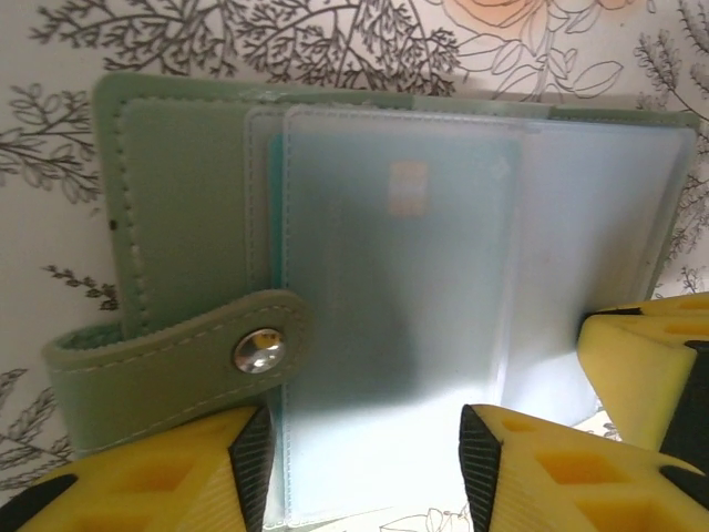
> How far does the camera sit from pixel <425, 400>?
11.1cm.
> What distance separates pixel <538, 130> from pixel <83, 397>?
11.1cm.
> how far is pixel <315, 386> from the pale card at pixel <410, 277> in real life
3.2cm.
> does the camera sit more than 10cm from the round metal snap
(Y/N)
N.
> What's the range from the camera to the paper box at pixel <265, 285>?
I can't see the paper box here.
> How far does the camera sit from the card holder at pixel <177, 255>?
7.8cm.
